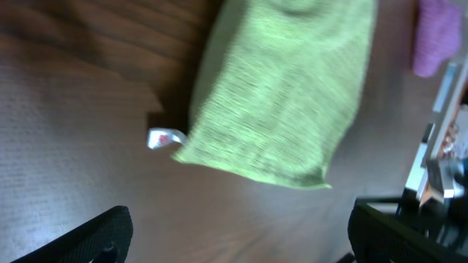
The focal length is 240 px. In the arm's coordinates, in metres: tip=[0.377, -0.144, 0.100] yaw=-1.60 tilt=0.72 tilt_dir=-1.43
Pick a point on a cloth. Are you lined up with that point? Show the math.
Cloth: pixel (276, 96)
Where the gripper would land if lowered vertically: (137, 139)
Error right in the picture ~ 0.148 m
Error up in the picture ~ 0.015 m
Picture right, in the arm's axes = (cos(yaw), sin(yaw)) = (cos(-1.60), sin(-1.60)) = (-0.029, -1.000)
Picture up, in the arm's axes = (-sin(yaw), cos(yaw)) = (1.000, -0.029)
Move = error right * picture right + error up * picture up = 0.148 * (-0.029, -1.000) + 0.015 * (1.000, -0.029) = (0.011, -0.148) m
Goal = tip + move = (0.377, -0.144) + (0.011, -0.148) = (0.388, -0.292) m
Length of the move = sqrt(0.011**2 + (-0.148)**2) = 0.148 m
Lined up (within 0.02 m)? 0.148 >= 0.02, so no
